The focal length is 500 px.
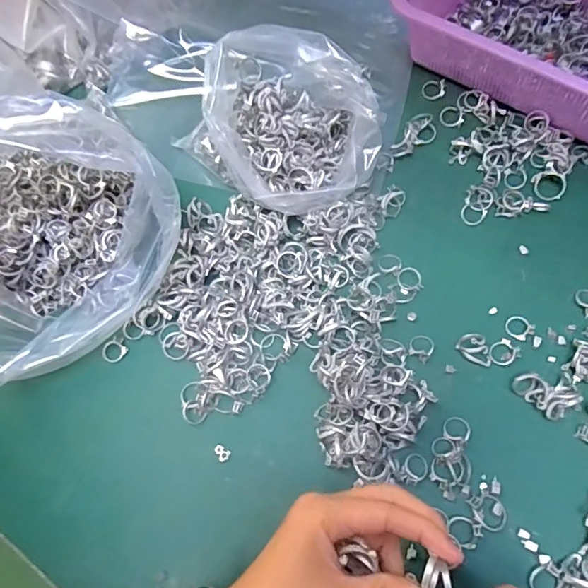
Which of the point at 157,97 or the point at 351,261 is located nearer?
the point at 351,261

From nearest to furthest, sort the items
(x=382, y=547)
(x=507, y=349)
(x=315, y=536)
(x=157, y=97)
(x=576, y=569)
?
1. (x=315, y=536)
2. (x=382, y=547)
3. (x=576, y=569)
4. (x=507, y=349)
5. (x=157, y=97)

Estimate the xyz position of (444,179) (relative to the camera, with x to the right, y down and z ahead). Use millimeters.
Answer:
(145, -110, 476)

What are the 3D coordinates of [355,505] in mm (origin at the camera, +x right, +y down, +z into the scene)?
(31, 108, 253)

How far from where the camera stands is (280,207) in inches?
16.57

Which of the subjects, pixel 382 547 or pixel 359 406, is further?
pixel 359 406

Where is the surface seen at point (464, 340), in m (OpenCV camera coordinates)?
(0.136, 0.037, 0.396)

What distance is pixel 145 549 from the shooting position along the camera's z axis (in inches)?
14.07

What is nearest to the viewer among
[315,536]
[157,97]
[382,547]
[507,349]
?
[315,536]

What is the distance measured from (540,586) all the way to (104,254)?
1.306 ft

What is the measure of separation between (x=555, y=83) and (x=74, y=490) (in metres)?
0.552

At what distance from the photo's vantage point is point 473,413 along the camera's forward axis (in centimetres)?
38.3

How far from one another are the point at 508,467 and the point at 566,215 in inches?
9.11

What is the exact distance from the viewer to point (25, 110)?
32.3 cm

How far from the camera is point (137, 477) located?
37.9 centimetres

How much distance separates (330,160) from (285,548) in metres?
0.320

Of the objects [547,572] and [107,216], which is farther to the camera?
[107,216]

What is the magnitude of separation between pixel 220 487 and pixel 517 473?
8.64 inches

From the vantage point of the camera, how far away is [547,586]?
12.92 inches

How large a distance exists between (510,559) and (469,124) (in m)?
0.385

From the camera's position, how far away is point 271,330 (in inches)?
16.21

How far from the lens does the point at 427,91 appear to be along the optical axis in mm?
519

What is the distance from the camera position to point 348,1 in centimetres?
60.2
